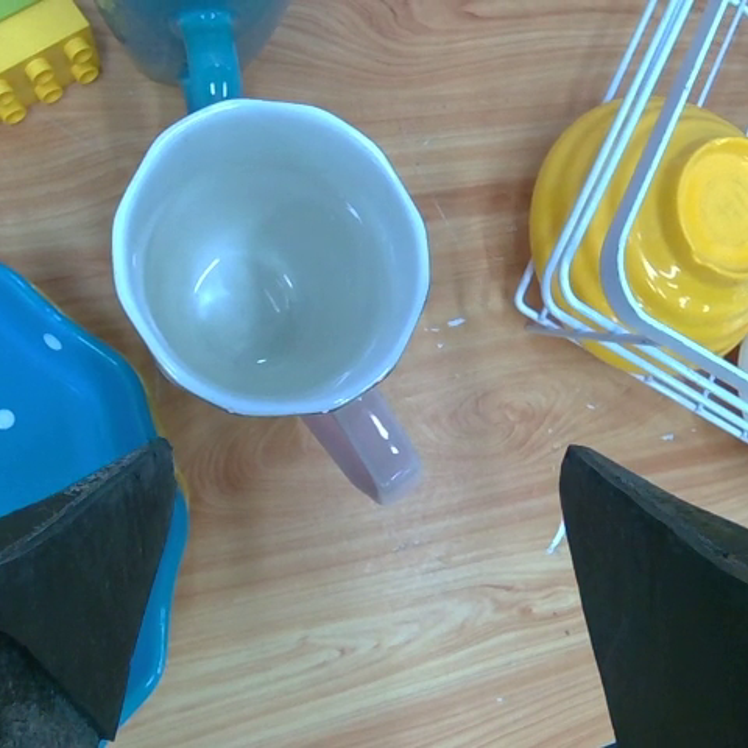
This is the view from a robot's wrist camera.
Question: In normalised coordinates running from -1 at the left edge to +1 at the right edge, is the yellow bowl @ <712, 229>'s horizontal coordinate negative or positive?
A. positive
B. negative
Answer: A. positive

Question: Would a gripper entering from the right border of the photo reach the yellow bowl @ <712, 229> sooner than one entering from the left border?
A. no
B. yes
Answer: B. yes

